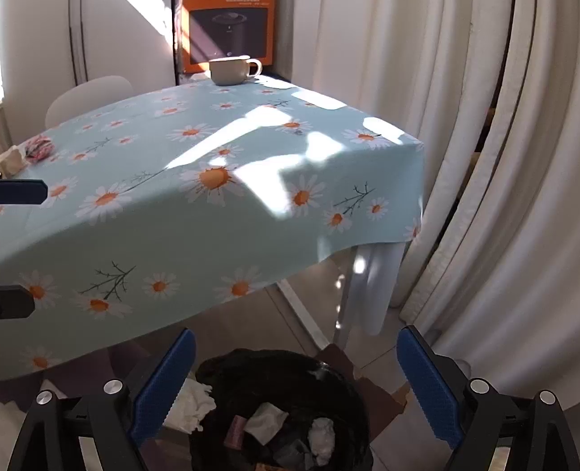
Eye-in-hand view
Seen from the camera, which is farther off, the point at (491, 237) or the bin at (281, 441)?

The point at (491, 237).

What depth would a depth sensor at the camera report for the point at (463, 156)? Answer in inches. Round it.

Roughly 23 in.

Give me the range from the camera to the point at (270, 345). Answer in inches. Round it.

Roughly 34 in.

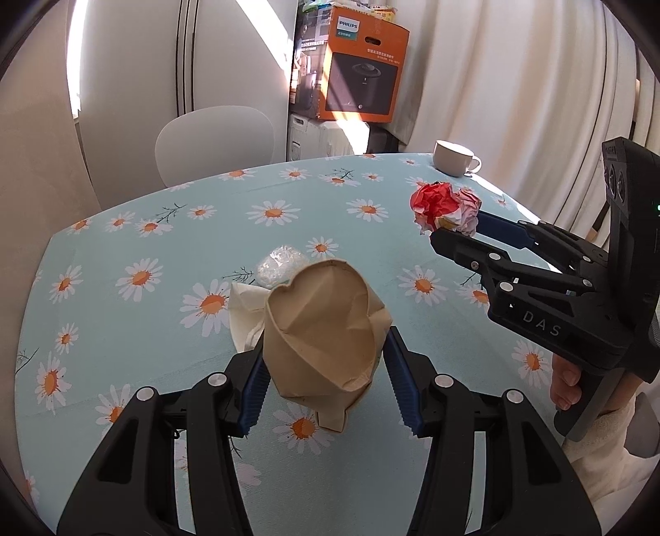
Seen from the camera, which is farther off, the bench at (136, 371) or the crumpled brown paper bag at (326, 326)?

The bench.

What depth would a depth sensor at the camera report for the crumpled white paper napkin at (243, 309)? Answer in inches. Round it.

Roughly 7 in.

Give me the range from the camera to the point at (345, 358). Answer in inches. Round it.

Roughly 3 in.

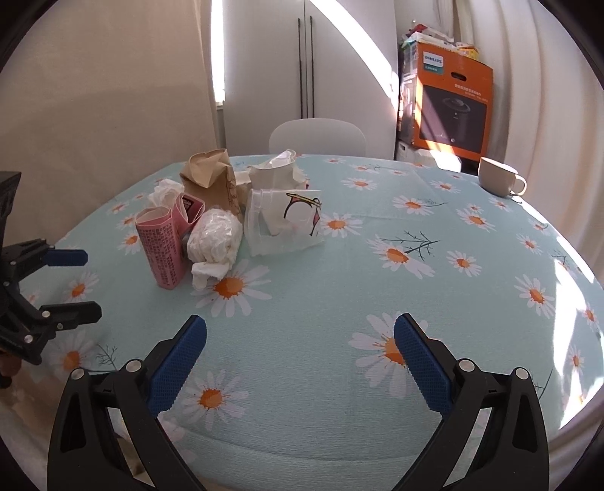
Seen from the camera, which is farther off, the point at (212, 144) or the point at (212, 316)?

The point at (212, 144).

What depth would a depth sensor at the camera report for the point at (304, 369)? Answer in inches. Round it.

Roughly 5 in.

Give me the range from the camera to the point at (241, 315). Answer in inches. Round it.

Roughly 6 in.

